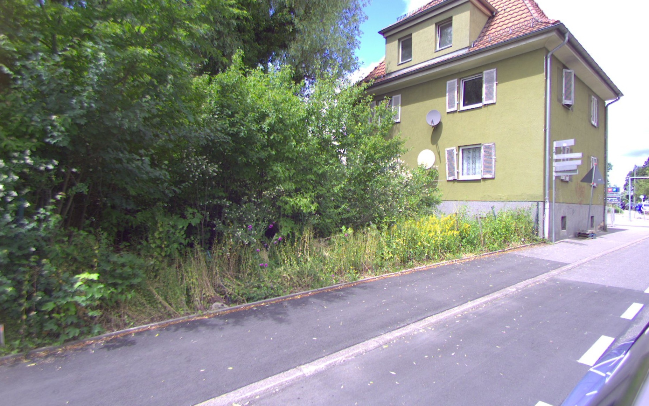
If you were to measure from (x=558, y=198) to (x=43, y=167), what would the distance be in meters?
14.5

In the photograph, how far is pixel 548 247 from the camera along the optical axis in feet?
35.0

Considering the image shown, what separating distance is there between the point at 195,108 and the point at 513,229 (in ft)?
32.0

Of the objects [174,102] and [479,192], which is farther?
[479,192]

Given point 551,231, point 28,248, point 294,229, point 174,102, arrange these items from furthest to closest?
point 551,231 → point 294,229 → point 174,102 → point 28,248

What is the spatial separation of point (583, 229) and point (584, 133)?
157 inches

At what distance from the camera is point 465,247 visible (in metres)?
8.99

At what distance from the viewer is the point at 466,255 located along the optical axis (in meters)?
8.47

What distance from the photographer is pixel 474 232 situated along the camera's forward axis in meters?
9.33

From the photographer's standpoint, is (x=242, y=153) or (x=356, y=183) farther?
(x=356, y=183)

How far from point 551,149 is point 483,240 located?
4.93m

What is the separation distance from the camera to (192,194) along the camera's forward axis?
20.1 ft

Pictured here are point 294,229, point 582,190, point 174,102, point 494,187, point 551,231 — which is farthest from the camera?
point 582,190

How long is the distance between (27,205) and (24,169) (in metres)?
0.38

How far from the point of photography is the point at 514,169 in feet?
41.5

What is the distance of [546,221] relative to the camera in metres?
11.9

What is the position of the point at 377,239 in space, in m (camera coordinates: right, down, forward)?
(1.07, 0.71, 7.06)

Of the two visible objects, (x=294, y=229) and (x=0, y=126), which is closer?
(x=0, y=126)

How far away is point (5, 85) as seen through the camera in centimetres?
346

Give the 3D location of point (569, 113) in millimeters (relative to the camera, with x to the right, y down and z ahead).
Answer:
(9490, -3341, 13504)

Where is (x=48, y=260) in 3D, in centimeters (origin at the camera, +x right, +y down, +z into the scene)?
(-283, 57, 355)

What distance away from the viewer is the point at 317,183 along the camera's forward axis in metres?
7.10

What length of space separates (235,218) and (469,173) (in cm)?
1096
